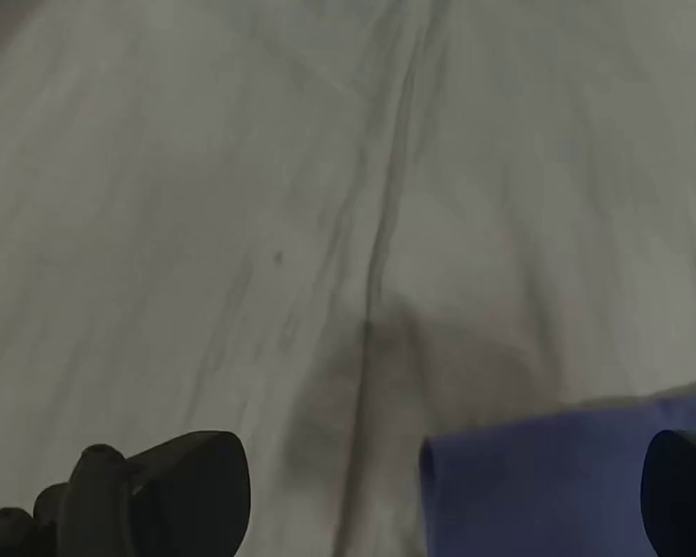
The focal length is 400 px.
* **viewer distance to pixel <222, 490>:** 0.085 m
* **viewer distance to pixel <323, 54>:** 0.173 m
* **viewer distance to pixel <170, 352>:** 0.123 m
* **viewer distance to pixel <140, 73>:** 0.178 m
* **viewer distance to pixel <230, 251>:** 0.135 m
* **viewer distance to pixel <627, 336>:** 0.114 m
